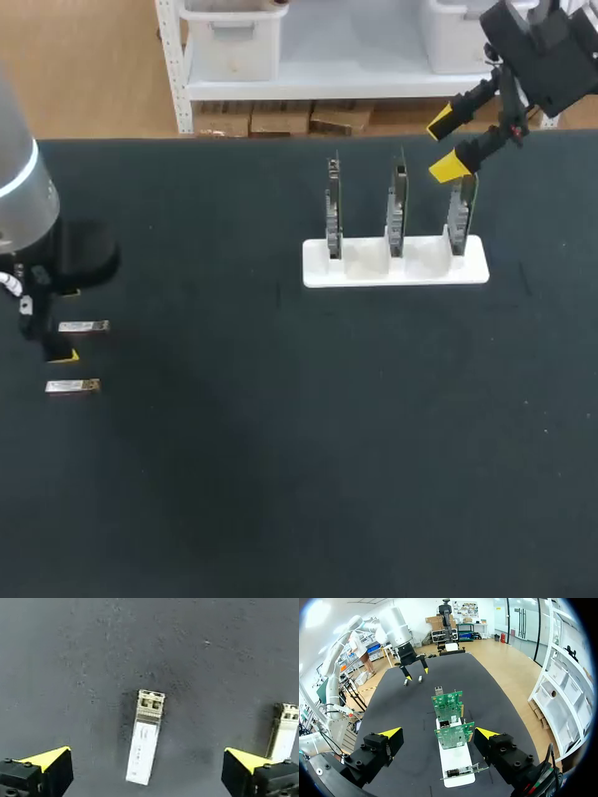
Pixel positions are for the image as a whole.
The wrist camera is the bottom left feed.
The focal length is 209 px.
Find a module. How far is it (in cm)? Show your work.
Pixel: (145, 723)
Edges: (131, 735), (158, 739)
Span in pixels = √((158 − 131)² + (739 − 735)²) = 27 px
Real span ≈ 1.5 cm
Distance from the camera = focal length × real span ÷ span in pixels = 209 × 1.5 ÷ 27 = 11.6 cm
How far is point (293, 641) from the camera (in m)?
0.110
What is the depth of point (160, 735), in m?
0.122
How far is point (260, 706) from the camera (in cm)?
11.3
